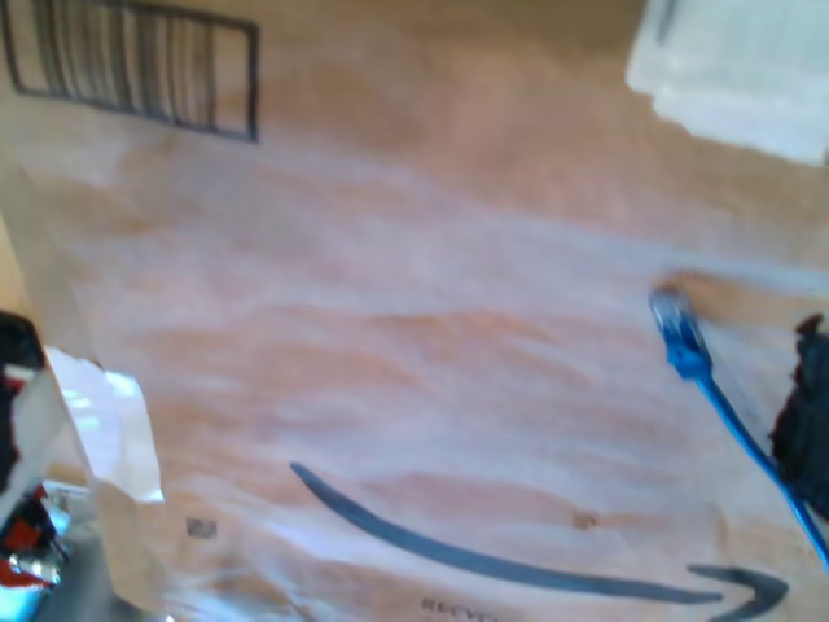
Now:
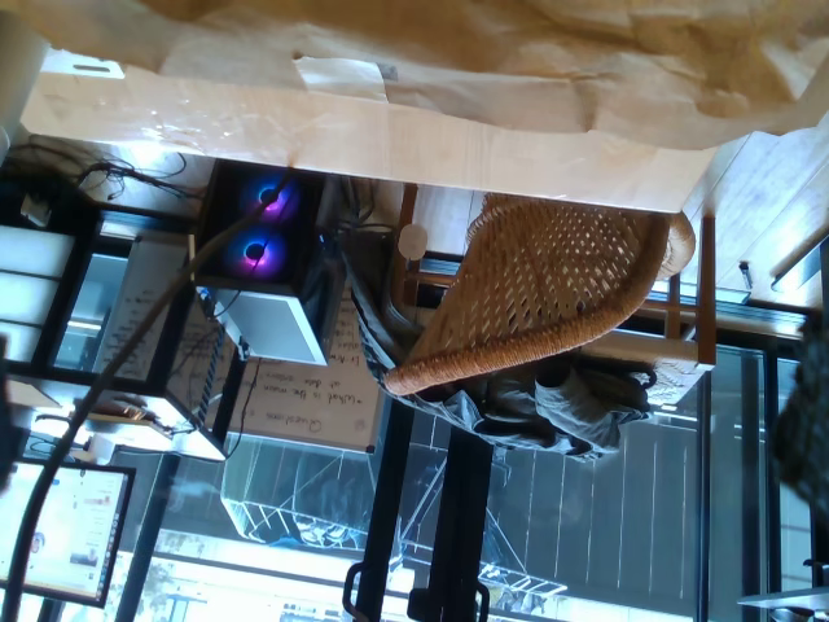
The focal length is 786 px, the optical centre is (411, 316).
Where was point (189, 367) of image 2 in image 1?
out of view
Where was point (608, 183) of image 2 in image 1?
out of view
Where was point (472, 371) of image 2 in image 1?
out of view
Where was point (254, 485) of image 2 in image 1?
out of view
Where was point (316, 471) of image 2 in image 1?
out of view
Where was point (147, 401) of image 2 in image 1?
out of view
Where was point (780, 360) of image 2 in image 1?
out of view
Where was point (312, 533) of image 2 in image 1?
out of view
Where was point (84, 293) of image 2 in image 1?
out of view
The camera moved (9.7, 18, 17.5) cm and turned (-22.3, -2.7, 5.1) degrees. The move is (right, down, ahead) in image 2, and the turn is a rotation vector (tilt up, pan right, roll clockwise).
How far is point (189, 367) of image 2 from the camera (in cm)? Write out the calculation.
In image 1: out of view, so can't triangulate
Depth ≈ 230.2 cm
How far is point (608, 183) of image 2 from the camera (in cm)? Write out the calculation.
In image 1: out of view, so can't triangulate
Depth ≈ 67.7 cm
